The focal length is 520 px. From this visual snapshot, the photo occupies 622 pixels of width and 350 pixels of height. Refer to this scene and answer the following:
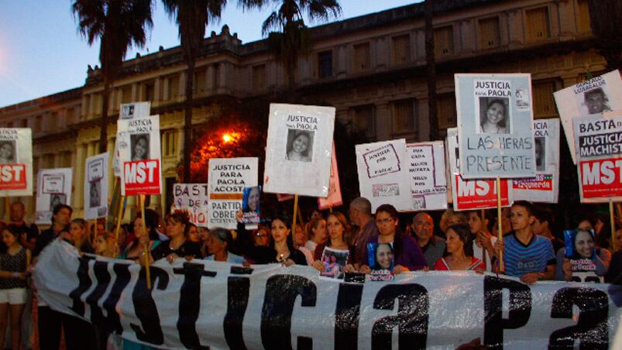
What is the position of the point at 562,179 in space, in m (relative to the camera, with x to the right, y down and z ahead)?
(8.71, 0.15, 18.00)

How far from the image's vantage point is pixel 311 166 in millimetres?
6734

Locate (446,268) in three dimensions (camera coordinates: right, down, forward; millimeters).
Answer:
(1252, 862, 4805)

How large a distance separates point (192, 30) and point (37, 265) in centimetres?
1566

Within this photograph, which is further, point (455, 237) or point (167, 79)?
point (167, 79)

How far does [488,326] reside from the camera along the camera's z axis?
409 centimetres

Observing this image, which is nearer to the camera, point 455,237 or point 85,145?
point 455,237

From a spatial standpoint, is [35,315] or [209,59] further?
[209,59]

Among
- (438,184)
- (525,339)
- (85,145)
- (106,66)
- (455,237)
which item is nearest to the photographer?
(525,339)

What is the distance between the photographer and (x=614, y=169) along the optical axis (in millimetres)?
5672

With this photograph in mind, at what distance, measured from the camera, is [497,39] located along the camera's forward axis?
26.7 m

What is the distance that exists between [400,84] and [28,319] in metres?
24.5

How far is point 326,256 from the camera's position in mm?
4906

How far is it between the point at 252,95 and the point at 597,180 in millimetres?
29383

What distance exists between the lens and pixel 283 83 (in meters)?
32.5

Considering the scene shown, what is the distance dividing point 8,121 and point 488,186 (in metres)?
54.1

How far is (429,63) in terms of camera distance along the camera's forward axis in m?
15.5

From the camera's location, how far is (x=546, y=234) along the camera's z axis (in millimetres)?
6289

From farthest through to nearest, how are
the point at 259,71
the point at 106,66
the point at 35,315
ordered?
the point at 259,71 > the point at 106,66 > the point at 35,315

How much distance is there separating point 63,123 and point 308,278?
46.0 meters

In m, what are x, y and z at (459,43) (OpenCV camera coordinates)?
(7.86, -6.94, 27.50)

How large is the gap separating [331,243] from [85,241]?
3.44 metres

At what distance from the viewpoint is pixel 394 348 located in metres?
4.22
